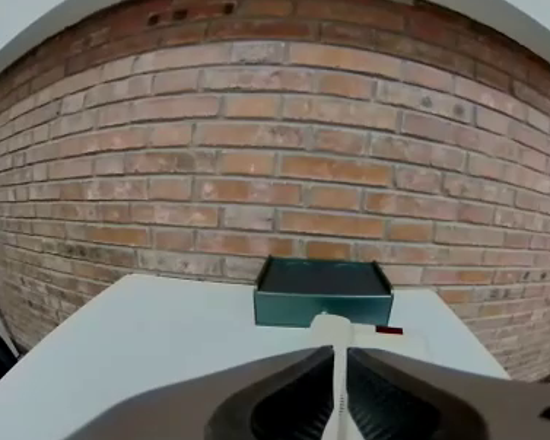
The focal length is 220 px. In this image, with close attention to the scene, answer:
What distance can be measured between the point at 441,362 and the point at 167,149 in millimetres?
674

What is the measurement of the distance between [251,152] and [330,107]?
0.601ft

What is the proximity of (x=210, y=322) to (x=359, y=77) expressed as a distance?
1.831ft

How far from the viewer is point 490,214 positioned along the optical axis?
381 mm

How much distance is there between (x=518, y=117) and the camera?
313 mm

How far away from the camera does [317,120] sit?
424 millimetres

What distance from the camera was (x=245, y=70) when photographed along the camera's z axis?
0.43 metres

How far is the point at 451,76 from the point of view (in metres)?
0.34

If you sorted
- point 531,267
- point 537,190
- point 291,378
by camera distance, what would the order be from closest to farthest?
point 291,378, point 537,190, point 531,267

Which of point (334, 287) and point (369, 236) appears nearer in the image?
point (334, 287)

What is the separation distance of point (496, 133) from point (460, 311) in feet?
1.67

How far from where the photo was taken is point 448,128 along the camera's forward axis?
36.9cm

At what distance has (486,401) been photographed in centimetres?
3.1

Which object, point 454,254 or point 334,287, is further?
point 454,254

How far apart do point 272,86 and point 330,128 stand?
0.483ft

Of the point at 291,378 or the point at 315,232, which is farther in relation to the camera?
the point at 315,232

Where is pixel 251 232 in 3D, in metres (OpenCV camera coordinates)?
(-0.052, 0.027, 0.498)

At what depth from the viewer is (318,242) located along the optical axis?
477mm

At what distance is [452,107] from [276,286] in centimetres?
53.6

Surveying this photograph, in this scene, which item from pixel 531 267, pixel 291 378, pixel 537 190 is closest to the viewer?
pixel 291 378

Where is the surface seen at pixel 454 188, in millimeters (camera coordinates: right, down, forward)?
(401, -83, 392)

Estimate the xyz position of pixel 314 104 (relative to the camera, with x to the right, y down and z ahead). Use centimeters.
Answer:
(6.8, -23.5, 41.9)

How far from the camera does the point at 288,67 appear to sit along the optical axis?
16.25 inches
